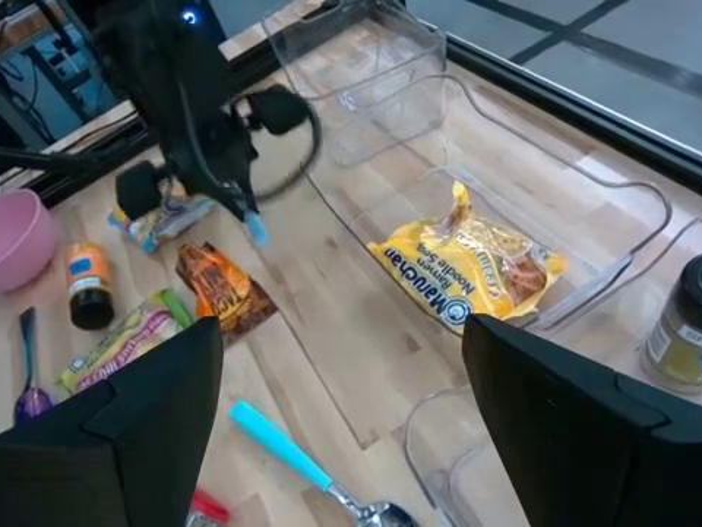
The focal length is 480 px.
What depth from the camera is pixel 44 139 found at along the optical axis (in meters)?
1.63

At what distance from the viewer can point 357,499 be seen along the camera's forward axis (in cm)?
35.3

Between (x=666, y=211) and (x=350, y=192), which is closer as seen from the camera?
(x=666, y=211)

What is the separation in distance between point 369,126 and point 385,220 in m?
0.16

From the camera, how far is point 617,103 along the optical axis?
1.71 m

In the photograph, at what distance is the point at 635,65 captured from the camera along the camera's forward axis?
70.96 inches

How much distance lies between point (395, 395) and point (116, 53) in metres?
0.33

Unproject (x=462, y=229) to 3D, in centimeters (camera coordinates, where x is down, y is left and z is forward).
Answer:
(-2.9, -9.2, 40.8)

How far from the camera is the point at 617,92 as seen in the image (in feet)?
5.73

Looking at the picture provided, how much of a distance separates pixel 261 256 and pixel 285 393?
0.16m

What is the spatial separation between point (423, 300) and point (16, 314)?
51.2cm

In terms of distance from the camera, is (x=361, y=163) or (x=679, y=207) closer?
(x=679, y=207)

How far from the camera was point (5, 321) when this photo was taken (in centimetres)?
56.4

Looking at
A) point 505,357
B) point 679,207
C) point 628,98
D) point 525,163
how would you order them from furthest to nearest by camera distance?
point 628,98
point 525,163
point 679,207
point 505,357

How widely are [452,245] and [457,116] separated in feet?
0.78

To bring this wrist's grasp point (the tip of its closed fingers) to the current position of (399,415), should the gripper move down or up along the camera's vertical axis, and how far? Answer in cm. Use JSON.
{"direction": "down", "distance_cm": 10.2}

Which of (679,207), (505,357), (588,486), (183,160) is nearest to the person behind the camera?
(588,486)

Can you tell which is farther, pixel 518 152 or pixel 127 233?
pixel 127 233

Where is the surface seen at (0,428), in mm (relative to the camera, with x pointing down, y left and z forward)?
(174, 368, 468)

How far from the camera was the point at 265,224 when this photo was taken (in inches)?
21.56

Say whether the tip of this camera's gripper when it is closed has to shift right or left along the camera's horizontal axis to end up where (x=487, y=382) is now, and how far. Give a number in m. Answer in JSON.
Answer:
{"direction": "right", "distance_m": 0.030}

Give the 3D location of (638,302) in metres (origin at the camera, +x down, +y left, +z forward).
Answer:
(0.030, -0.224, 0.392)

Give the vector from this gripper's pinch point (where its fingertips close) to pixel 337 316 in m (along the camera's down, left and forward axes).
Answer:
(0.032, 0.015, 0.341)

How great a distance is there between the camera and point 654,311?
385 mm

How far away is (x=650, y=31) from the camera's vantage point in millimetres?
1888

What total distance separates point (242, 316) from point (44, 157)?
1.416ft

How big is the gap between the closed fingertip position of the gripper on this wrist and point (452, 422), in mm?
290
